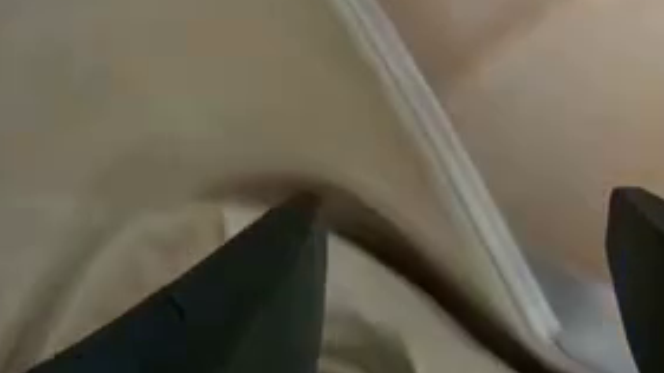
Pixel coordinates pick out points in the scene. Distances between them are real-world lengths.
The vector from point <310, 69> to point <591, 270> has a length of 0.09 meters.
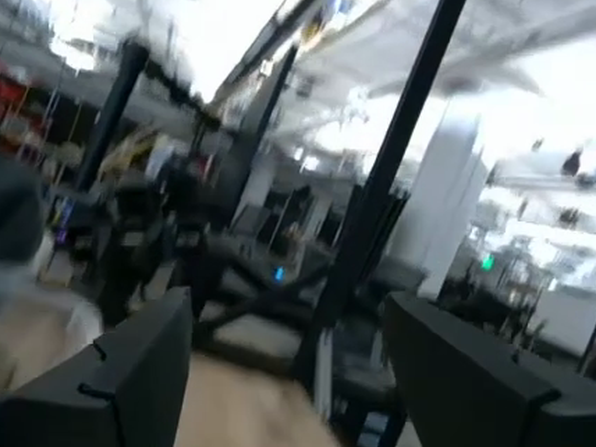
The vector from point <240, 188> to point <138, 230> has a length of 0.58 meters.
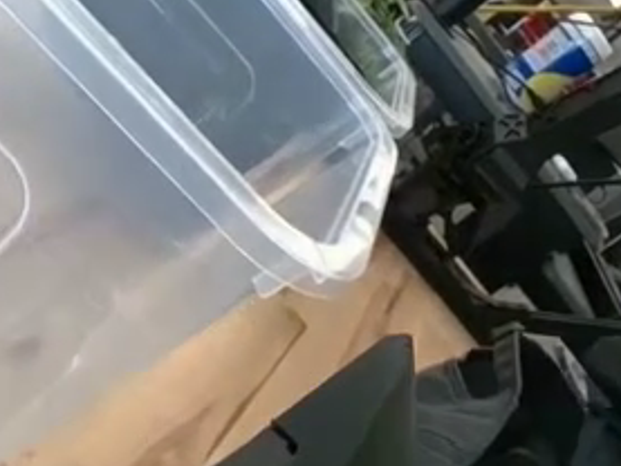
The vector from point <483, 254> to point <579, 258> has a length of 0.18 meters.
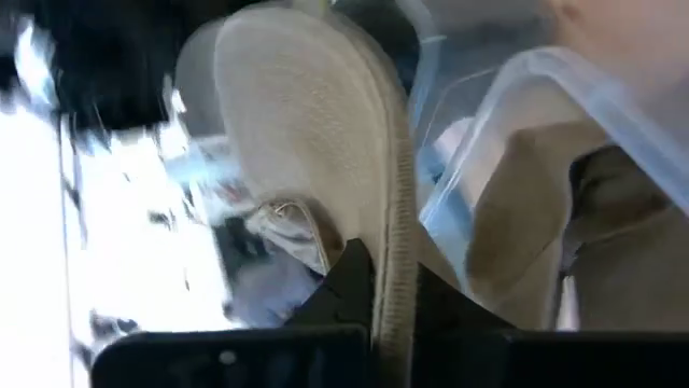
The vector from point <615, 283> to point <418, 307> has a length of 0.22 meters.
